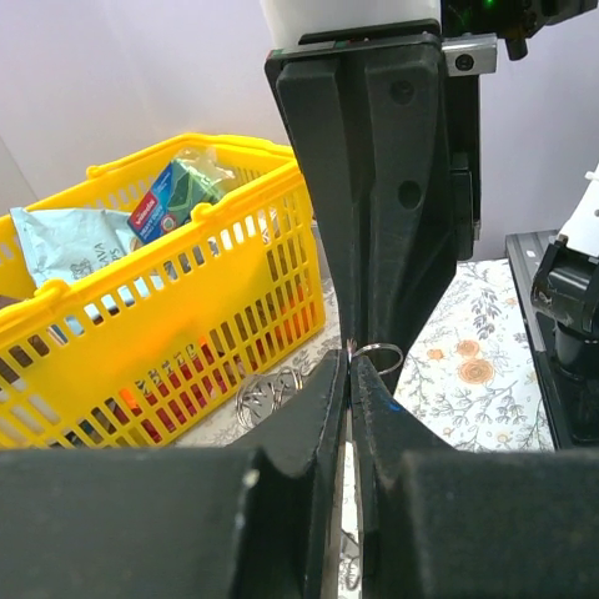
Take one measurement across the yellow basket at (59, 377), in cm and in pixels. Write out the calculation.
True span: about 32.7 cm
Opposite edges: (13, 304), (318, 276)
Span in the image = sqrt((318 - 13)^2 + (304 - 276)^2) = 306 px
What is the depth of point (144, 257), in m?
0.43
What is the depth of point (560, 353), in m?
0.51
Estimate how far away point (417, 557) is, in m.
0.03
